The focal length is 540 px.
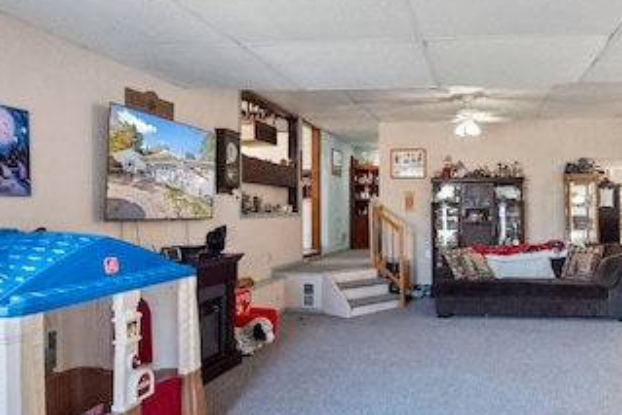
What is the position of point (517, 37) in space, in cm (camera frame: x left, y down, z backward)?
(-125, -103, -302)

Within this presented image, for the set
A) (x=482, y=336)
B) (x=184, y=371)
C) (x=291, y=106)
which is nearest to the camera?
(x=184, y=371)

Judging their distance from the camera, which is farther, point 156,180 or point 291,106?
point 291,106

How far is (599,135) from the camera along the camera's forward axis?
6.89m

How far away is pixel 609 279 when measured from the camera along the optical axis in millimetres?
5200

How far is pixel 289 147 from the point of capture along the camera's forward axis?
732 centimetres

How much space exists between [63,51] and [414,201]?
5114mm

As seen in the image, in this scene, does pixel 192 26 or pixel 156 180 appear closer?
pixel 192 26

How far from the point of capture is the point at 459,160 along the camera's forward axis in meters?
7.49

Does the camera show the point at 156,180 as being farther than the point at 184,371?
Yes

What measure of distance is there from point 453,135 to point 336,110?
1767 mm

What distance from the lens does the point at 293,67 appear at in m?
3.91

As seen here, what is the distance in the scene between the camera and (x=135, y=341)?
2.66m

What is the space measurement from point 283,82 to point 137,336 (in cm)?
241

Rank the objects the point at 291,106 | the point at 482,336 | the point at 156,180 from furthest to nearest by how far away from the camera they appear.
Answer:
1. the point at 291,106
2. the point at 482,336
3. the point at 156,180

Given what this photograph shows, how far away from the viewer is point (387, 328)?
17.9ft

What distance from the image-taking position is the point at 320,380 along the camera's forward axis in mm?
3896

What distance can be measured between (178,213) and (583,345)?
11.6 feet

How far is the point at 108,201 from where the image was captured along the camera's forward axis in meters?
3.75

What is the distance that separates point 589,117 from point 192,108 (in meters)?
5.24

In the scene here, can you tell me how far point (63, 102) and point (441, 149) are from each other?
5.23 m

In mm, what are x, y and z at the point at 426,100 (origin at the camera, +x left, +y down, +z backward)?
(-1353, -1244, -6036)

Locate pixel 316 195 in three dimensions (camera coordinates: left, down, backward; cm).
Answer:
(-16, -19, -859)
